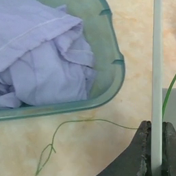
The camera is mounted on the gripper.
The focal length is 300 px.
**Question:** Let me know the depth of the spot at (58, 2).
A. 1085mm B. 561mm C. 150mm D. 290mm
**Answer:** B.

**Question:** how far away is the spot at (24, 57) from the spot at (144, 58)
A. 250mm B. 412mm
**Answer:** A.

**Question:** Tell me if the spot at (35, 63) is nearer to the camera than 200mm.
A. No B. Yes
**Answer:** A.

**Question:** I need to know if the spot at (72, 153) is closer than 310mm to the camera.
A. No B. Yes
**Answer:** A.

**Question:** Which is further off, the spot at (58, 107) or the spot at (72, 17)?
A. the spot at (58, 107) B. the spot at (72, 17)
**Answer:** B.

**Question:** Looking at this photo, what's the depth of the spot at (24, 57)?
A. 2111mm B. 455mm C. 980mm
**Answer:** B.

